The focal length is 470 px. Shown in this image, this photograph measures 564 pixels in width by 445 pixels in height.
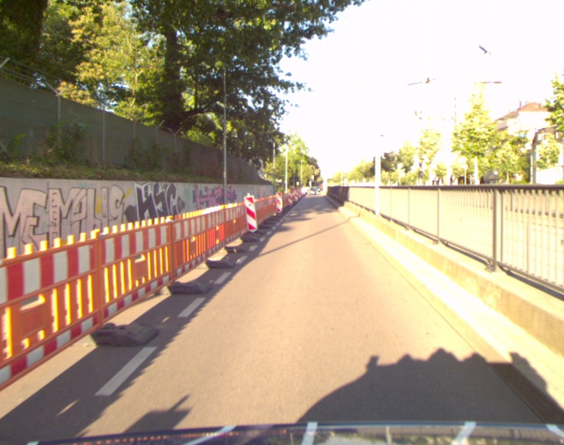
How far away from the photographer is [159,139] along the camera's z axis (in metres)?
19.9

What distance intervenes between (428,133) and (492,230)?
3074 centimetres

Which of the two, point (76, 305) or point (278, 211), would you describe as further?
point (278, 211)

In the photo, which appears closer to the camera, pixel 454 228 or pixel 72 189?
pixel 454 228

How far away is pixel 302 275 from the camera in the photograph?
877 cm

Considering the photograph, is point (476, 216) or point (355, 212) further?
point (355, 212)

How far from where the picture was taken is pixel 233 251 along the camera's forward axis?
37.4ft

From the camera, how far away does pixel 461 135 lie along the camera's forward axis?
80.0 ft

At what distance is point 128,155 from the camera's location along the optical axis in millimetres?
16772

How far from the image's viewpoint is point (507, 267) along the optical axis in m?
4.77

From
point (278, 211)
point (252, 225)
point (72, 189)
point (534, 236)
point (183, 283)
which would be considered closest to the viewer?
point (534, 236)

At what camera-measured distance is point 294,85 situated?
27.3m

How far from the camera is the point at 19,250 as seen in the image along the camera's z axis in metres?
8.07

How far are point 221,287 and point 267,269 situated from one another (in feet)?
5.61

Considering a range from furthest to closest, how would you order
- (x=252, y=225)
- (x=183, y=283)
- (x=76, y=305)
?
(x=252, y=225) → (x=183, y=283) → (x=76, y=305)

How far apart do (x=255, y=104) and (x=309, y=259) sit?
18957 mm

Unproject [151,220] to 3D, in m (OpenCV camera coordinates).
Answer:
(-3.80, -0.10, 14.21)

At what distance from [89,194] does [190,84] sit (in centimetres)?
1701

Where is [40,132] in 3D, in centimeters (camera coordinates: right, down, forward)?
(-576, -219, 1155)

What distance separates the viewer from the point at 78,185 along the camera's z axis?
403 inches

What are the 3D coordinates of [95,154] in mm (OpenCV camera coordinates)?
(-5515, -2055, 14267)

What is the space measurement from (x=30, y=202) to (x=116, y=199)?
3.49 metres

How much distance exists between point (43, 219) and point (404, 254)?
22.6 ft
